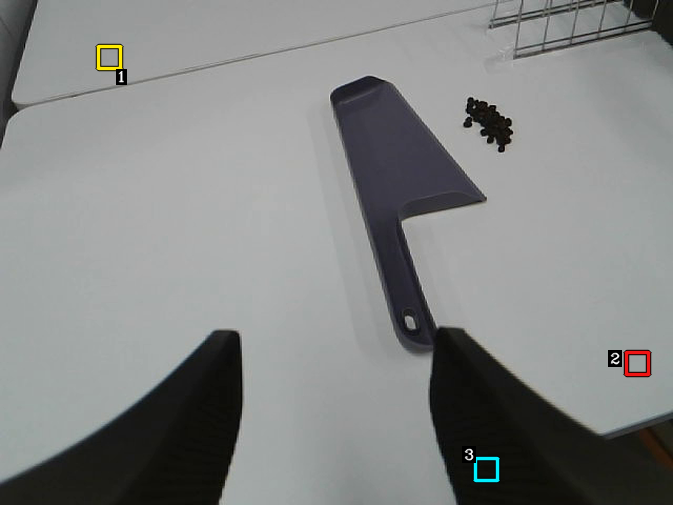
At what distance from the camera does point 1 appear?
Roughly 74.1cm.
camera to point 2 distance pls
Roughly 37.7cm.
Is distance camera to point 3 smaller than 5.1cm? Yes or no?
No.
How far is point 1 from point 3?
Roughly 79.2cm.
